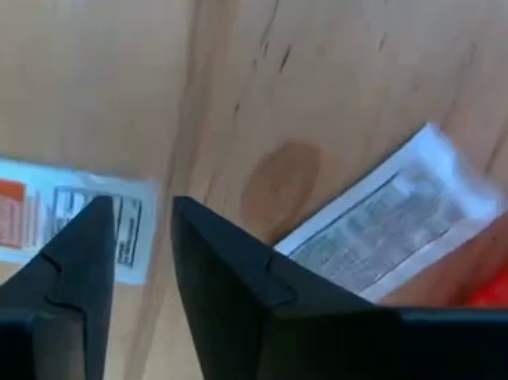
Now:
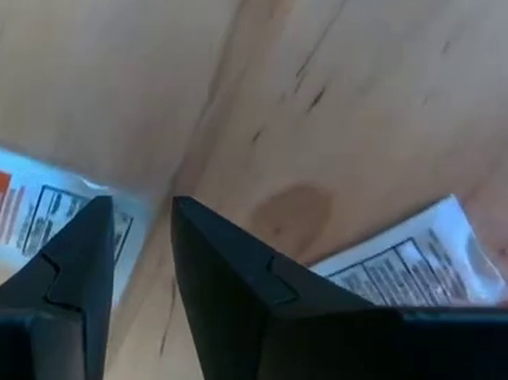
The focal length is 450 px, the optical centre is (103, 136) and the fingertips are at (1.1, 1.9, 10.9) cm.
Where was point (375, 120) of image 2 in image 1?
[341, 70]
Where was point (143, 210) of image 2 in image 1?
[150, 193]
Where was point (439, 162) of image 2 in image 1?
[408, 96]
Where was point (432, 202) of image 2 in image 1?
[412, 133]
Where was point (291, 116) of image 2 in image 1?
[264, 83]
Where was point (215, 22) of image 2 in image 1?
[177, 16]
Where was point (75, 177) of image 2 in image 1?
[83, 174]
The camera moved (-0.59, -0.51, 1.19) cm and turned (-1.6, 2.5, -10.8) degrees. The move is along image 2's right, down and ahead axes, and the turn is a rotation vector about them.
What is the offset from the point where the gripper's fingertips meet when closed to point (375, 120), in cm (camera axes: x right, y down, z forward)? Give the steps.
Match in image 1: (341, 70)
Lens distortion: small
Corrected for the turn = (341, 70) rotated by (1.6, -2.5, 10.8) degrees = (326, 102)
Disparity in x = 326 - 375 = -49 px
Pixels from centre = 326 - 103 = 223 px
Depth = (focal length * move right - pixels from centre * move ahead) / disparity = (450 * (-0.59) - 223 * 1.19) / (-49) = (-265.5 - 265.37) / (-49) = -530.87 / (-49) = 10.8 cm
Right of the camera = (x - centre x) * depth / focal length = (375 - 103) * 10.8 / 450 = 6.5 cm
Down from the camera = (y - centre y) * depth / focal length = (120 - 136) * 10.8 / 450 = -0.4 cm
Offset = (right, down, depth) - fingertips = (6.5, -0.4, 10.8) - (1.1, 1.9, 10.9) = (5.4, -2.3, -0.1) cm
Between the fingers? no
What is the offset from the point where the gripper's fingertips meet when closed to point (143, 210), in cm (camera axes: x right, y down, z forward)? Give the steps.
Match in image 1: (150, 193)
Lens distortion: small
Corrected for the turn = (150, 193) rotated by (1.6, -2.5, 10.8) degrees = (120, 186)
Disparity in y = 186 - 210 = -24 px
Pixels from centre = 186 - 136 = 50 px
Depth = (focal length * move down - pixels from centre * move ahead) / disparity = (450 * (-0.51) - 50 * 1.19) / (-24) = (-229.5 - 59.5) / (-24) = -289 / (-24) = 12.0 cm
Right of the camera = (x - centre x) * depth / focal length = (143 - 103) * 12.0 / 450 = 1.1 cm
Down from the camera = (y - centre y) * depth / focal length = (210 - 136) * 12.0 / 450 = 2.0 cm
Offset = (right, down, depth) - fingertips = (1.1, 2.0, 12.0) - (1.1, 1.9, 10.9) = (0.0, 0.1, 1.1) cm
Between the fingers? maybe
